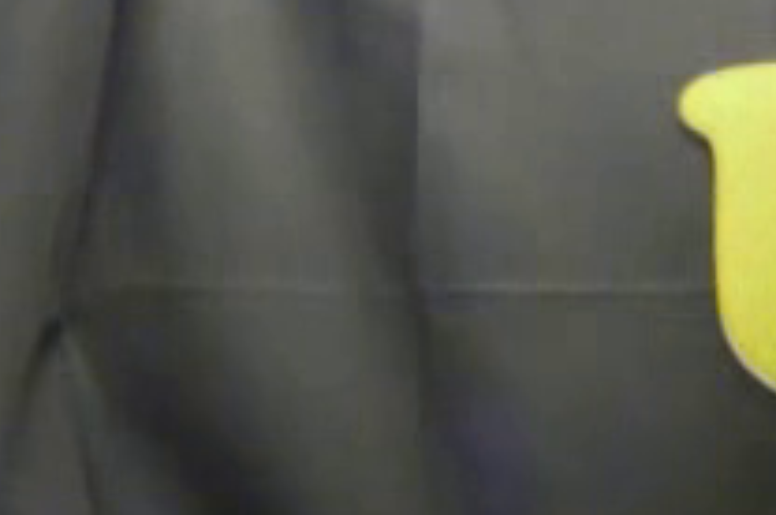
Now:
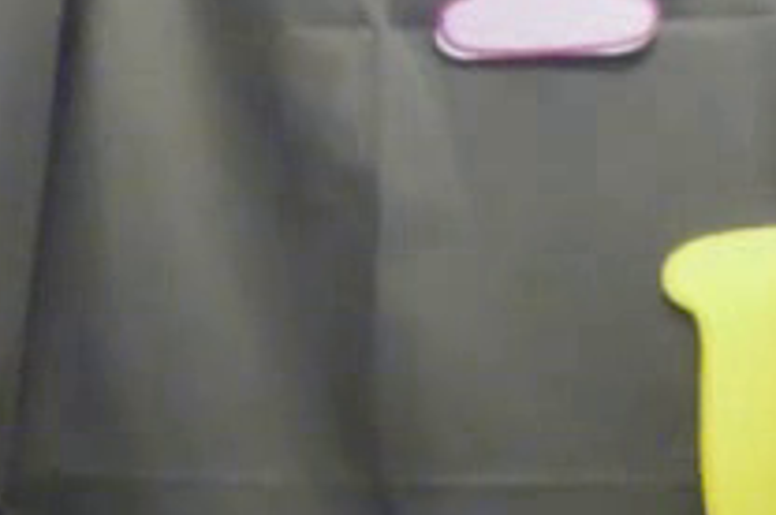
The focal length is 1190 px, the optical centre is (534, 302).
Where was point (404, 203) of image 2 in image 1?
[444, 44]
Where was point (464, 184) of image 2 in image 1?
[500, 27]
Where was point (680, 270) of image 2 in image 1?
[695, 102]
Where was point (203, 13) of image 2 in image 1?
out of view
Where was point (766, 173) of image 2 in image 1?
out of view
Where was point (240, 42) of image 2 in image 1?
out of view
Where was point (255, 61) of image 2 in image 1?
out of view
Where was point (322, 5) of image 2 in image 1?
out of view
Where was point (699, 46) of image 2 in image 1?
out of view
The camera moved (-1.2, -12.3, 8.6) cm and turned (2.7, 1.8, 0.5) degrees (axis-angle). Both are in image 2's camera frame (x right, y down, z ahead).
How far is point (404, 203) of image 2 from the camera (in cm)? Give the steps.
Same point in image 1: (444, 44)
Lens distortion: too large to triangulate
Depth ≈ 97.7 cm
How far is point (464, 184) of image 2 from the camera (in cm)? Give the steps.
Same point in image 1: (500, 27)
Lens distortion: too large to triangulate
Depth ≈ 97.5 cm
